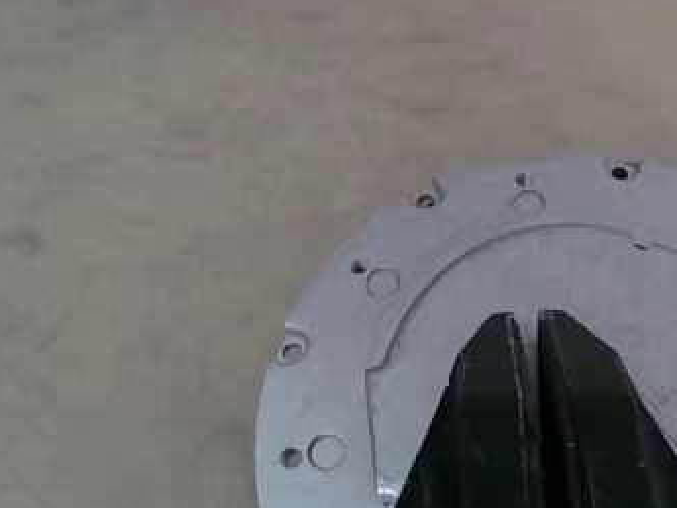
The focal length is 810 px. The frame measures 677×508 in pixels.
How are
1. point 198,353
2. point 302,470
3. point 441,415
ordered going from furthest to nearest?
1. point 198,353
2. point 302,470
3. point 441,415

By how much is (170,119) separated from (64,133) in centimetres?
2.4

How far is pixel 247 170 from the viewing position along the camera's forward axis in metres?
0.179

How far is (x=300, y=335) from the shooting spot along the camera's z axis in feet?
0.382

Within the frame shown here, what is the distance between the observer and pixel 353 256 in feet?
0.397

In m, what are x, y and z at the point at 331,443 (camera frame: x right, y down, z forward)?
(-0.001, 0.025, 0.108)

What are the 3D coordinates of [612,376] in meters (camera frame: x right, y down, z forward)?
(0.028, 0.013, 0.081)

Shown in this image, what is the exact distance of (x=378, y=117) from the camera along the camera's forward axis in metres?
0.183

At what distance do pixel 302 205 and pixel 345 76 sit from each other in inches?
1.44

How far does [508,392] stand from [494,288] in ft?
0.120

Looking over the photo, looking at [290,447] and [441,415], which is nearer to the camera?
[441,415]

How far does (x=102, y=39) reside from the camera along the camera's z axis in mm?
203

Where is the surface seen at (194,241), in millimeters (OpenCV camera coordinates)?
(-29, -3, 171)

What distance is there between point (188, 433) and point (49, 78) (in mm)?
98

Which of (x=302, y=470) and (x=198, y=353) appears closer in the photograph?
(x=302, y=470)

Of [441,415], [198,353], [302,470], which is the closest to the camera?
[441,415]

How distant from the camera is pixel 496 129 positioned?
7.03 inches

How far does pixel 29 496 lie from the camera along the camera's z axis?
0.147 metres

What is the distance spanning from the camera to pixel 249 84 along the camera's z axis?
0.191m

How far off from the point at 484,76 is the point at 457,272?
84mm

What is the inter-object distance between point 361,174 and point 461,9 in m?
0.055

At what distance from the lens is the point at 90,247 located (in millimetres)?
172

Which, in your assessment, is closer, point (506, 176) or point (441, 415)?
point (441, 415)
